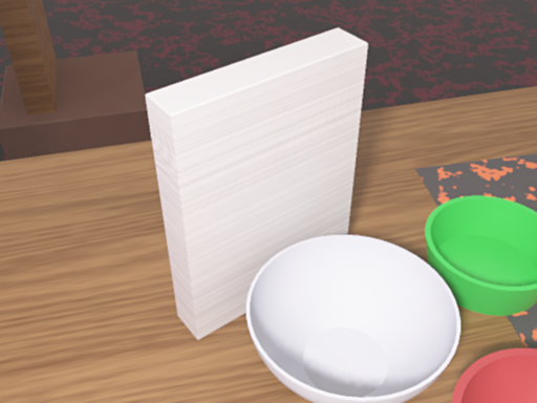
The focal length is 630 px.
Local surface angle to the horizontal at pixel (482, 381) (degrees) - 64°
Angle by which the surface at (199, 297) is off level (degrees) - 90°
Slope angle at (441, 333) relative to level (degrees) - 64°
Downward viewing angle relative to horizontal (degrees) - 40°
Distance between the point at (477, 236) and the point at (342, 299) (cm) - 12 centimetres
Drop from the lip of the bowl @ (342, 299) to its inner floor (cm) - 4 centimetres
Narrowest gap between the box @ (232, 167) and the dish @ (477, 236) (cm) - 5 centimetres
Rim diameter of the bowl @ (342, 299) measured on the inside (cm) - 10 centimetres
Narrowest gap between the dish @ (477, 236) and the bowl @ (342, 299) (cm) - 3 centimetres
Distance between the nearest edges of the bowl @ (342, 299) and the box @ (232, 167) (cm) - 1 centimetre
